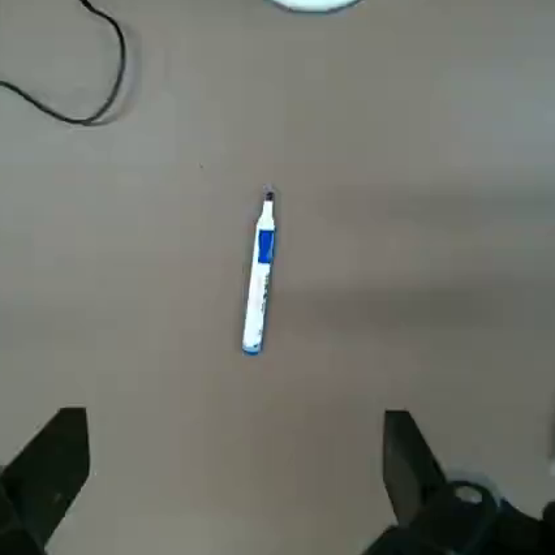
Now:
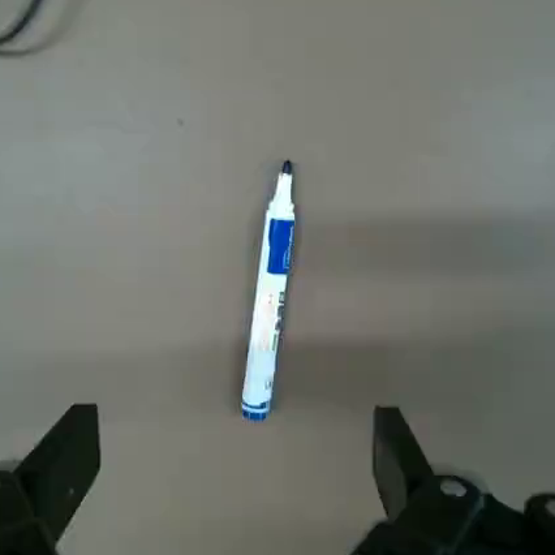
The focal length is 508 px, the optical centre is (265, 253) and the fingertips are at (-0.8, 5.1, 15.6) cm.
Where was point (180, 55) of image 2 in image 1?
[203, 123]
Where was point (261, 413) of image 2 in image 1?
[254, 351]
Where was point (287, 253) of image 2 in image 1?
[270, 251]
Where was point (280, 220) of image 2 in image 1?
[265, 230]
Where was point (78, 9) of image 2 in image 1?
[139, 95]
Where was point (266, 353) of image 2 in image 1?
[257, 312]
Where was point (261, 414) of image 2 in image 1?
[254, 352]
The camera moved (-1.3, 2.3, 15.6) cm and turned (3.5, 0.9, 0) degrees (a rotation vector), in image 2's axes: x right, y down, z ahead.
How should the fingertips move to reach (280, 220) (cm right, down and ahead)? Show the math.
Match in image 1: (265, 230)
Lens distortion: small
Corrected for the turn = (265, 230) rotated by (-3.5, -0.9, 0) degrees = (257, 261)
Disparity in y = 261 - 220 = 41 px
Pixels from centre = 261 - 253 = 8 px
Depth = (focal length * move down - pixels from centre * move ahead) / disparity = (508 * 2.3 - 8 * 15.6) / 41 = (1168.4 - 124.8) / 41 = 1043.6 / 41 = 25.5 cm
Right of the camera = (x - centre x) * depth / focal length = (280 - 265) * 25.5 / 508 = 0.8 cm
Down from the camera = (y - centre y) * depth / focal length = (220 - 253) * 25.5 / 508 = -1.7 cm
From the fingertips = (right, down, depth) - fingertips = (0.8, -1.7, 25.5) - (-0.8, 5.1, 15.6) = (1.6, -6.8, 9.9) cm
If I closed now, would that point be between the fingertips? no
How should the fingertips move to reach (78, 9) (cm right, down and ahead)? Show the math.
Match in image 1: (139, 95)
Lens distortion: small
Corrected for the turn = (139, 95) rotated by (-3.5, -0.9, 0) degrees = (133, 128)
Disparity in y = 128 - 9 = 119 px
Pixels from centre = 128 - 253 = -125 px
Depth = (focal length * move down - pixels from centre * move ahead) / disparity = (508 * 2.3 - (-125) * 15.6) / 119 = (1168.4 - (-1950)) / 119 = 3118.4 / 119 = 26.2 cm
Right of the camera = (x - centre x) * depth / focal length = (78 - 265) * 26.2 / 508 = -9.6 cm
Down from the camera = (y - centre y) * depth / focal length = (9 - 253) * 26.2 / 508 = -12.6 cm
From the fingertips = (right, down, depth) - fingertips = (-9.6, -12.6, 26.2) - (-0.8, 5.1, 15.6) = (-8.8, -17.7, 10.6) cm
If I closed now, would that point be between the fingertips? no
